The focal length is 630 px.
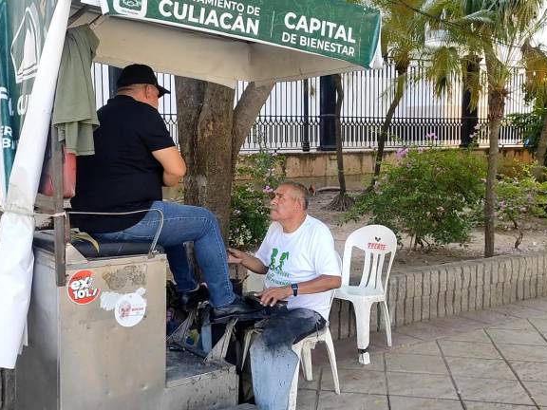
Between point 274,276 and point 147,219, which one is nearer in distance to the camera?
point 147,219

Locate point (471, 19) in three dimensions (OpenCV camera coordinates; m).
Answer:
(1.88, -1.77, 6.07)

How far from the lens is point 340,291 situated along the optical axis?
456 centimetres

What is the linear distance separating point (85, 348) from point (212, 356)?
2.75ft

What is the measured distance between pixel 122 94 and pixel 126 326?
4.04 feet

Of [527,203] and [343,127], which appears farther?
[343,127]

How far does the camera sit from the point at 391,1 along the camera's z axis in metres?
6.70

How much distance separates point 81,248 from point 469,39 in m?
4.60

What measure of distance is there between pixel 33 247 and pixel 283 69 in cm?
225

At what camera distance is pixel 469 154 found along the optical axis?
7.05 metres

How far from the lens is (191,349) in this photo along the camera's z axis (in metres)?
3.57

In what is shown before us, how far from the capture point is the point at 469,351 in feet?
15.3

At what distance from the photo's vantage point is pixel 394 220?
6666mm

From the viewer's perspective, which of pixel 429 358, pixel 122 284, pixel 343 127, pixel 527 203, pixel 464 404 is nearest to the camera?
pixel 122 284

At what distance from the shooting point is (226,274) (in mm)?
3473

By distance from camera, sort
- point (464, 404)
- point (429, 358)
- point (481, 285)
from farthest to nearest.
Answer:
point (481, 285) > point (429, 358) > point (464, 404)

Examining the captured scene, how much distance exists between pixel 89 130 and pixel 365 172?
1170cm

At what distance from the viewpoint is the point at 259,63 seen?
4.56 meters

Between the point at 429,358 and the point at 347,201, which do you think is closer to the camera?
the point at 429,358

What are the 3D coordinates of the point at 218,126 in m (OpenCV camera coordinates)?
(-0.41, -0.59, 4.71)

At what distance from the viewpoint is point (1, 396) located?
337 cm

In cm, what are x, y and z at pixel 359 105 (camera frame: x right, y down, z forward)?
(186, -215, 1368)

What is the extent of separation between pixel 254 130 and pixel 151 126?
339 inches
